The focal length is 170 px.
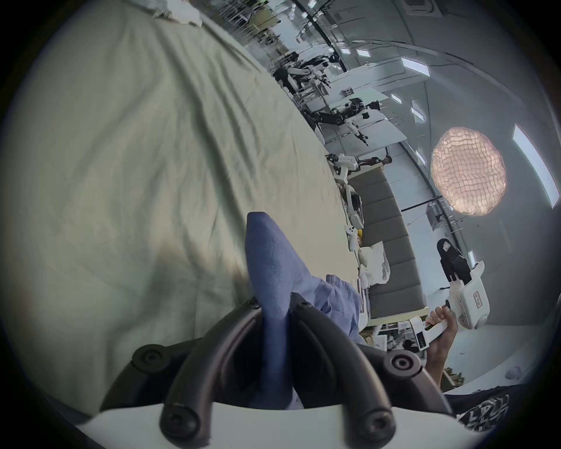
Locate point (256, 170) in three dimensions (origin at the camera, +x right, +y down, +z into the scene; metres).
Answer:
(-0.040, -0.087, 0.254)

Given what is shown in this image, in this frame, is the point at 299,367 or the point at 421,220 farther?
the point at 421,220

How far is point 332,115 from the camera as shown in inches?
88.97

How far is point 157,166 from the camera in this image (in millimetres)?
118

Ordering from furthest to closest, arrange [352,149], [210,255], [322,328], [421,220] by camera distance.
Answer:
[421,220], [352,149], [210,255], [322,328]

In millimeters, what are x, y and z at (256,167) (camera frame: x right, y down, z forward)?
(-40, -94, 257)

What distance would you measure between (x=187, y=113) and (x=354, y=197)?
102.4 cm

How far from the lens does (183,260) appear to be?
123 mm

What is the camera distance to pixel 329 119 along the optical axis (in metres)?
2.315

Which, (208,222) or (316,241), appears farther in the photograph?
(316,241)

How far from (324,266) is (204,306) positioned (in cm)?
31.2

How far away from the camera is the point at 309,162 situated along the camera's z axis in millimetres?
566

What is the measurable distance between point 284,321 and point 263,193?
0.200 meters

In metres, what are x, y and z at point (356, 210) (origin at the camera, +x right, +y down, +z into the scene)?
(0.464, -0.091, 0.955)

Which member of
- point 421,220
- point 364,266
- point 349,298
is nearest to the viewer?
point 349,298

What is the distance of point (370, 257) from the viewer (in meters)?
0.874

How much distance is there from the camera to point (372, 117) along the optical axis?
2875 millimetres

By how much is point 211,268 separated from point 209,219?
4.9 centimetres

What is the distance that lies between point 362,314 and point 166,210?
78.6cm

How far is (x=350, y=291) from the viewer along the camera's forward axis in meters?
0.356

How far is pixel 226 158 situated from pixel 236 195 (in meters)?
0.055

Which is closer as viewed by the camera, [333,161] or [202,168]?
[202,168]

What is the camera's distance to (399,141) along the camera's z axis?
214.6 cm
